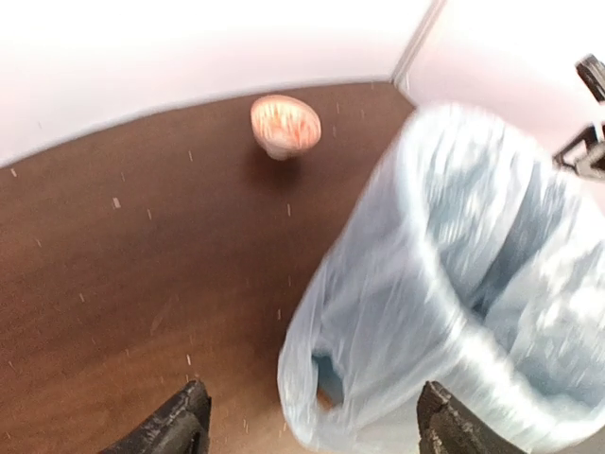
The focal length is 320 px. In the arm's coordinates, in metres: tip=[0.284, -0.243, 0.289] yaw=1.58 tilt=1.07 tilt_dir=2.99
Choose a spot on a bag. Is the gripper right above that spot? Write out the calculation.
Bag: at (460, 278)
Where the gripper would land: (244, 421)
Gap right in the picture ≈ 0.177 m
Gap up in the picture ≈ 0.120 m
Picture right, in the arm's axes = (cos(yaw), sin(yaw)) = (cos(1.58), sin(1.58)) = (-0.009, 1.000)
Picture up, in the arm's axes = (-sin(yaw), cos(yaw)) = (-1.000, -0.009)
Move = gap right × picture right + gap up × picture up = 0.177 × (-0.009, 1.000) + 0.120 × (-1.000, -0.009) = (-0.122, 0.176) m
Goal = tip + move = (0.284, -0.243) + (-0.122, 0.176) = (0.162, -0.067) m
Length of the move = √((-0.122)² + 0.176²) = 0.214 m
Lined up (within 0.02 m)? 0.214 ≥ 0.02, so no
